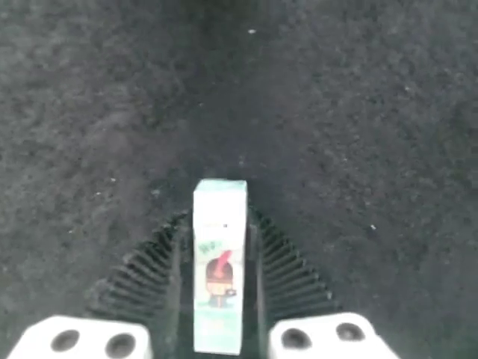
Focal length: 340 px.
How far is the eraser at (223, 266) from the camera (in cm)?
12.2
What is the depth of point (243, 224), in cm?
11.9
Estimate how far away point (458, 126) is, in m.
0.13
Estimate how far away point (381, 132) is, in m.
0.13
